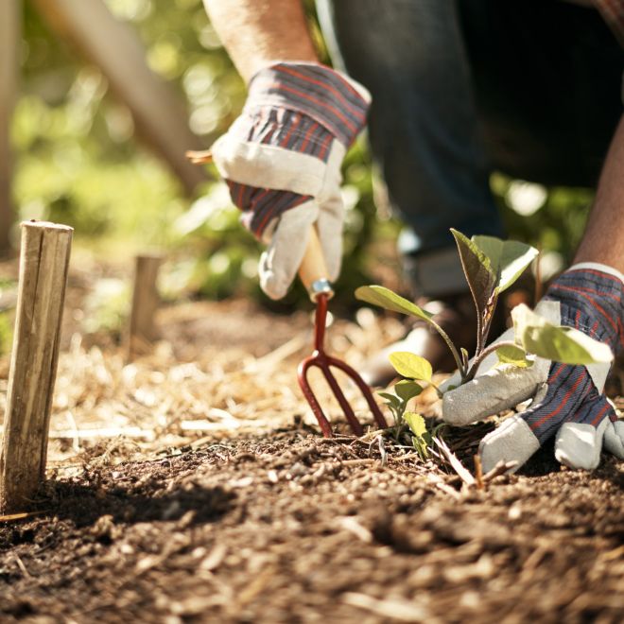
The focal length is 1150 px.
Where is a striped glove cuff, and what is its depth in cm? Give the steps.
Pixel: (311, 98)
Endpoints: (251, 80), (365, 114)
Size in pixels = sqrt((365 - 251)^2 + (114 - 80)^2) = 119 px
Physical size ≈ 12.1 cm
Distance from the camera = focal length * physical size / size in pixels = 1150 * 12.1 / 119 = 116.9 cm
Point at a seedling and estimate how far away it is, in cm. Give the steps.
Pixel: (486, 294)
Endpoints: (355, 296), (609, 349)
Size in pixels = sqrt((609 - 355)^2 + (349 - 296)^2) = 259 px
Physical size ≈ 23.3 cm
Distance from the camera = focal length * physical size / size in pixels = 1150 * 23.3 / 259 = 103.5 cm
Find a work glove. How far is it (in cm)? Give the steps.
Pixel: (292, 163)
Endpoints: (277, 297), (303, 64)
Size in pixels = sqrt((303 - 277)^2 + (297 - 64)^2) = 234 px
Physical size ≈ 23.6 cm
Distance from the camera = focal length * physical size / size in pixels = 1150 * 23.6 / 234 = 116.0 cm
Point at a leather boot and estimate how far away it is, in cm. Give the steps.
Pixel: (432, 340)
Endpoints: (362, 376), (500, 303)
Size in pixels = sqrt((500 - 362)^2 + (376 - 303)^2) = 156 px
Physical size ≈ 18.9 cm
Distance from the camera = focal length * physical size / size in pixels = 1150 * 18.9 / 156 = 139.3 cm
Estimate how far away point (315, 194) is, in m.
1.147
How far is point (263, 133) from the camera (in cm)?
114.0
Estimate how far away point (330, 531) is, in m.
0.885
